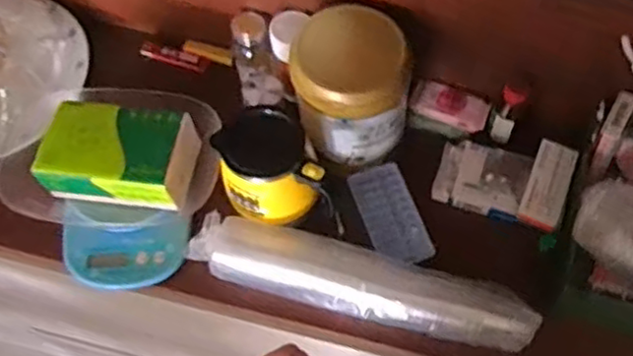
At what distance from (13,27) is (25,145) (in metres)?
0.173

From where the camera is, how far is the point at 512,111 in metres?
0.753

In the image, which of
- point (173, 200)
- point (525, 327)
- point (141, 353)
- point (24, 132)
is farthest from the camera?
point (141, 353)

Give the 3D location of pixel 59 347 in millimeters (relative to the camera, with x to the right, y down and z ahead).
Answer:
(-546, 371, 1468)

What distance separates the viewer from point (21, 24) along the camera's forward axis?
87.3cm

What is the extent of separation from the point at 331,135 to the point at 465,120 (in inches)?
7.19

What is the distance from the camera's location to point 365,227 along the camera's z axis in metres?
0.756

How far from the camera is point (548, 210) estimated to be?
27.67 inches

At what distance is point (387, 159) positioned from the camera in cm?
79.7

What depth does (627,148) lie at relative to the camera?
0.686 m

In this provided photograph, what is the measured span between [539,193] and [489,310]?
15.3 centimetres

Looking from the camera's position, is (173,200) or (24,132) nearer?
(173,200)

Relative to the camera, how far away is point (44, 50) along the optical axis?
2.852 ft

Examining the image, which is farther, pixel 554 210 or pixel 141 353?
pixel 141 353

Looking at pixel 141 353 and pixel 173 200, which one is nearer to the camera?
pixel 173 200

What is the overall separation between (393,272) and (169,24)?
0.467 meters

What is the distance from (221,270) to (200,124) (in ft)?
0.599

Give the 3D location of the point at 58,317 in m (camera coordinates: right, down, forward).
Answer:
(-0.537, 0.299, 1.445)

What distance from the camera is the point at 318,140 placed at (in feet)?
2.537

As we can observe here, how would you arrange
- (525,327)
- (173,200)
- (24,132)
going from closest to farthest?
(525,327) < (173,200) < (24,132)

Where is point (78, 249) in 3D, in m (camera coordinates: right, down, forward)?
(-0.257, 0.081, 0.754)

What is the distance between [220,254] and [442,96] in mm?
331

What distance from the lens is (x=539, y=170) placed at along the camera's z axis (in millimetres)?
727
